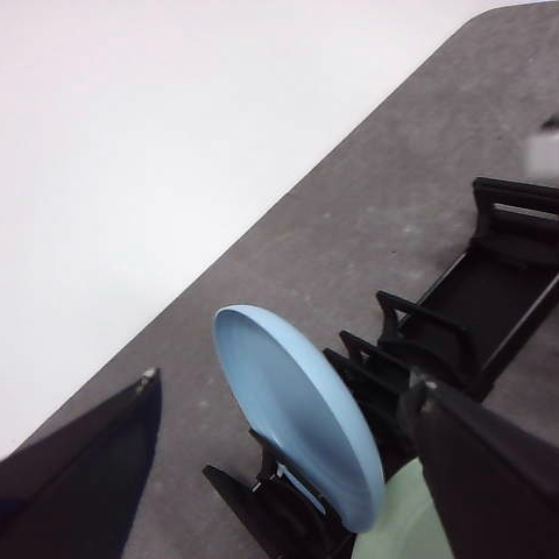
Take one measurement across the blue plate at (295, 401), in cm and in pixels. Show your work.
Physical size ≈ 18.4 cm
Edge pixels: (216, 315), (383, 493)
Size in pixels = √((383 - 216)² + (493 - 315)²) = 244 px
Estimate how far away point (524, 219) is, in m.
0.536
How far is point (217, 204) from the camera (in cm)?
82.3
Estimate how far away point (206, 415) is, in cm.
62.1
